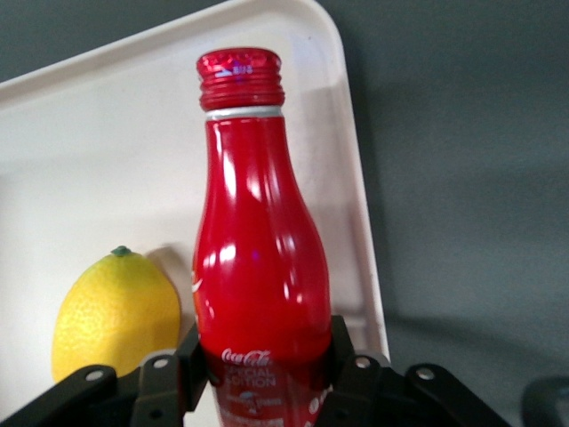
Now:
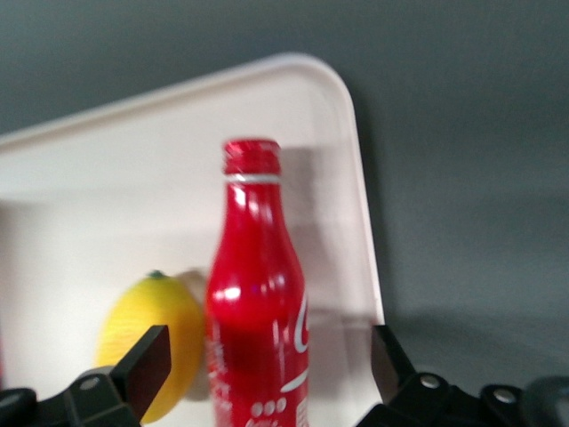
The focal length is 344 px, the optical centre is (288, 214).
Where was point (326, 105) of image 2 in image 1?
[311, 46]
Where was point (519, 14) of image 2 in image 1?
out of view
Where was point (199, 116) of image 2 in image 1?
[165, 68]
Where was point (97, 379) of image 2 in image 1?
on the gripper
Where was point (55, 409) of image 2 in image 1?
on the gripper
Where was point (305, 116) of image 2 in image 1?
[286, 60]
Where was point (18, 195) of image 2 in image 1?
out of view
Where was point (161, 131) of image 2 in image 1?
[123, 88]
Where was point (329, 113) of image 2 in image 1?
[314, 56]
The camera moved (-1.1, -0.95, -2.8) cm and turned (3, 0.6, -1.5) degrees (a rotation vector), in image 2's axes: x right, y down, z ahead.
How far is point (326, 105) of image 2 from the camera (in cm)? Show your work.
In image 1: (311, 46)
Lens distortion: small
Without the rotation = (311, 46) rotated by (-3, -0.6, 1.5) degrees = (311, 68)
Shift in y = 68 - 105 = -37 px
Pixels from centre = 68 - 214 = -146 px
Depth = (focal length · move down - pixels from centre · move ahead) / shift = (344 · (-0.95) - (-146) · (-2.8)) / (-37) = (-326.8 - 408.8) / (-37) = -735.6 / (-37) = 19.9 cm
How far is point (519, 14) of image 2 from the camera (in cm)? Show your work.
In image 1: out of view, so can't triangulate
Depth by eye ≈ 17.1 cm
